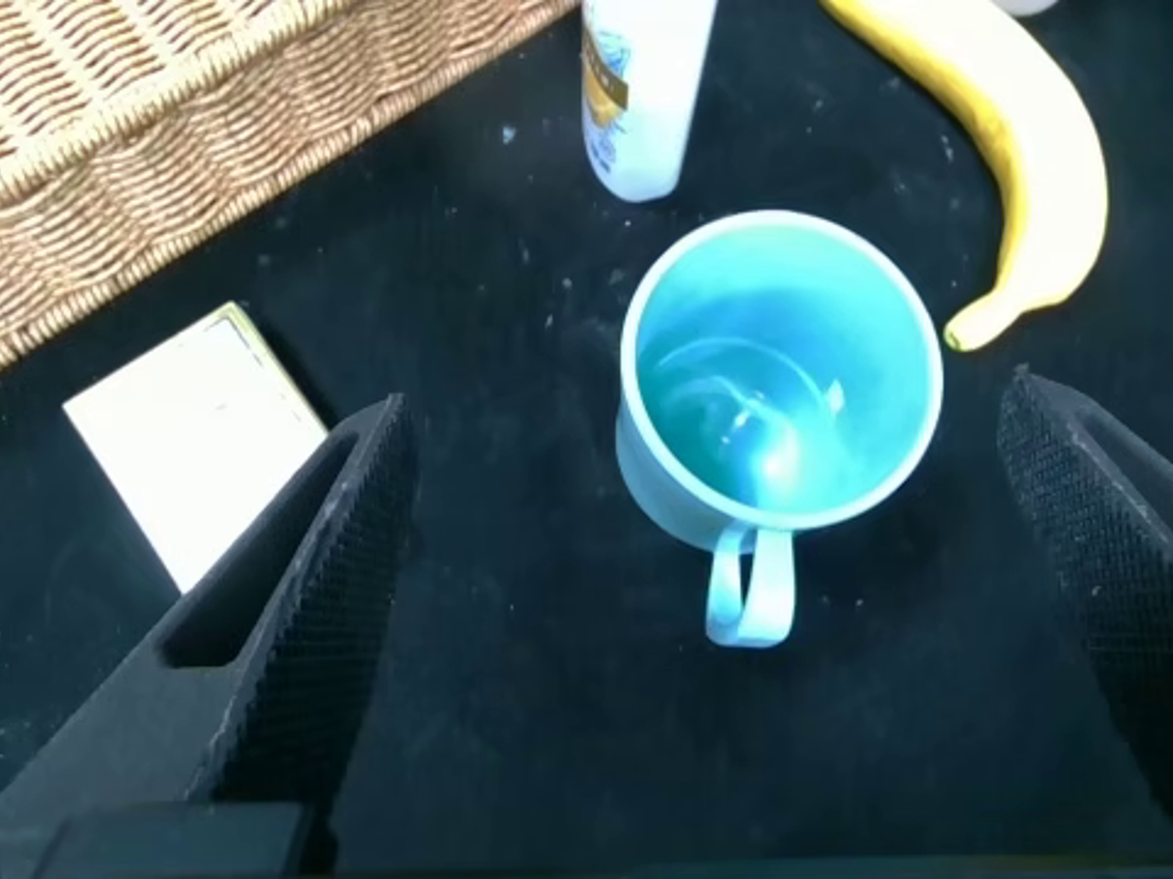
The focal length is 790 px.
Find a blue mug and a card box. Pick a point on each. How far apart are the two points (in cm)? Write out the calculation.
Blue mug: pixel (780, 408), depth: about 26.4 cm
Card box: pixel (189, 452), depth: about 24.8 cm
Offset across the image: about 19.0 cm
Depth offset = 26.4 - 24.8 = 1.6 cm
Distance = sqrt(offset across the image^2 + depth offset^2) = sqrt(19.0^2 + 1.6^2) = 19.1 cm
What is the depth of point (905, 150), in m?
0.313
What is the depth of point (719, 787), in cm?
24.5
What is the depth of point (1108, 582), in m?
0.093
